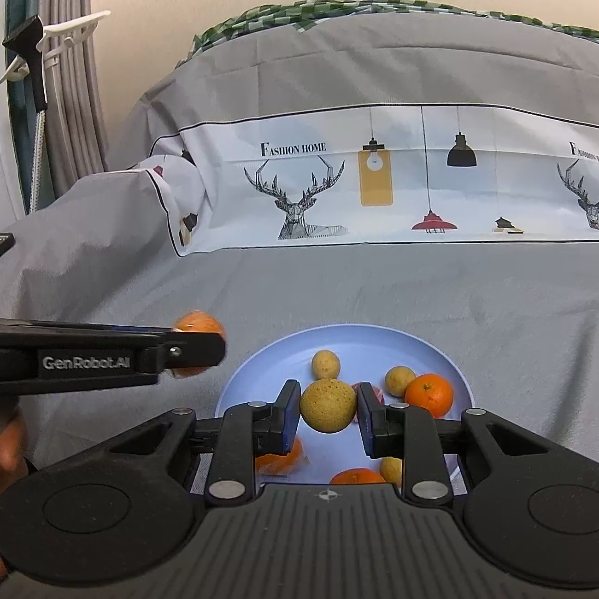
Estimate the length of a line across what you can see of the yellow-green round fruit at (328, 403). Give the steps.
Physical size: about 2.1 cm
Edges: (328, 378), (328, 432)
Apparent size = 432 - 378 = 54 px
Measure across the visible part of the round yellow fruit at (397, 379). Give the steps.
Physical size: about 2.5 cm
Edges: (389, 393), (406, 367)
Apparent size = sqrt((406 - 389)^2 + (393 - 367)^2) = 31 px
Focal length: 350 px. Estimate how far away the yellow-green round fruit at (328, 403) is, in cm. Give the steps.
Depth = focal length * physical size / apparent size = 350 * 2.1 / 54 = 13.6 cm
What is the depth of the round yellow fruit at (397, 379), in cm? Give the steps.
Depth = focal length * physical size / apparent size = 350 * 2.5 / 31 = 28.2 cm
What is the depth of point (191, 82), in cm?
58.0
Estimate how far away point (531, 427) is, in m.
0.235
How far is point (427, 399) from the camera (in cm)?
24.5
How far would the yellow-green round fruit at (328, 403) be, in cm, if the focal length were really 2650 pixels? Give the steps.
Depth = focal length * physical size / apparent size = 2650 * 2.1 / 54 = 103.1 cm
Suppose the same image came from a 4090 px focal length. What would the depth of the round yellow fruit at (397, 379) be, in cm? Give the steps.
Depth = focal length * physical size / apparent size = 4090 * 2.5 / 31 = 329.8 cm
